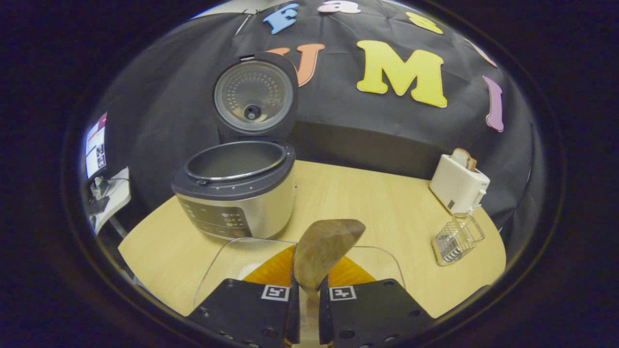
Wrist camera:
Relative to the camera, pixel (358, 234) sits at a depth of 3.4 inches.
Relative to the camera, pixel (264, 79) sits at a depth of 11.0 inches.
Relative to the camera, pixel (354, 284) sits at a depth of 3.2 inches.
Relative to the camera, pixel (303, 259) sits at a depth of 3.7 inches.
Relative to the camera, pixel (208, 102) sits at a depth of 19.9 inches.
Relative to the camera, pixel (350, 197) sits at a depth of 16.3 inches.
